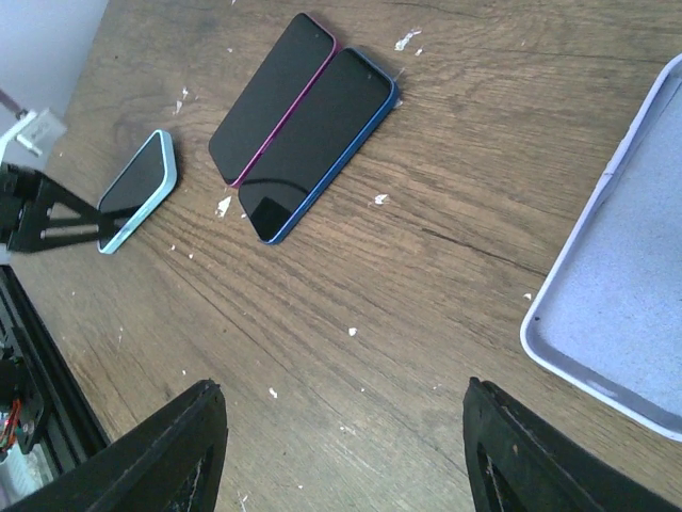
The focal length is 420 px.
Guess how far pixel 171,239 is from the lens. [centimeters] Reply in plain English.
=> About 40.7 centimetres.
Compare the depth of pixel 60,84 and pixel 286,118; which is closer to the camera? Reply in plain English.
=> The closer one is pixel 286,118.
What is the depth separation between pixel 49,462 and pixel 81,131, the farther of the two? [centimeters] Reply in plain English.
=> Approximately 15.4 centimetres.
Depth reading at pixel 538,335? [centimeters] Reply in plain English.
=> I'd estimate 19.4 centimetres.
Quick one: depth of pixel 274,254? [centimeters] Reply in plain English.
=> Pixel 274,254 sits about 31.7 centimetres away.
